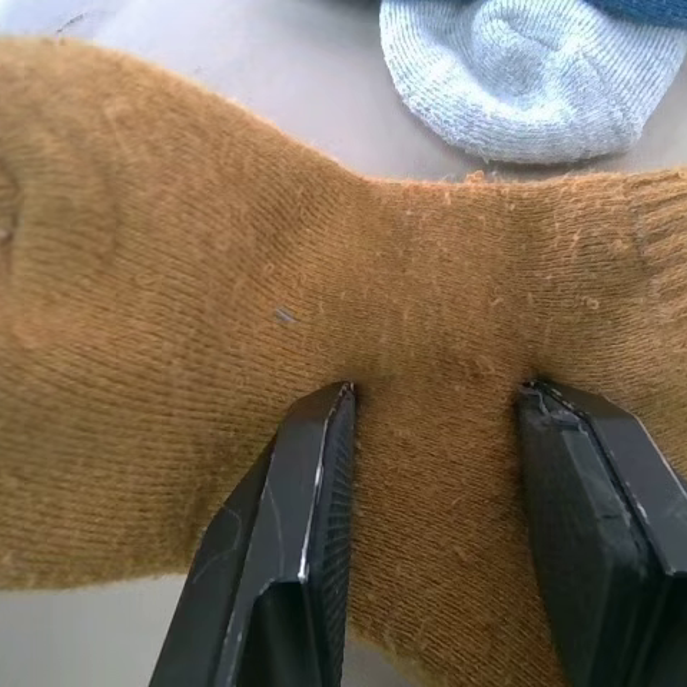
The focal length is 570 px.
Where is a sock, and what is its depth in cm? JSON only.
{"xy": [548, 82], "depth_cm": 12.5}
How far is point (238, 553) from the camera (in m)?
0.061
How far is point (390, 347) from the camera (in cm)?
9.6
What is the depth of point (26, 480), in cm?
7.1
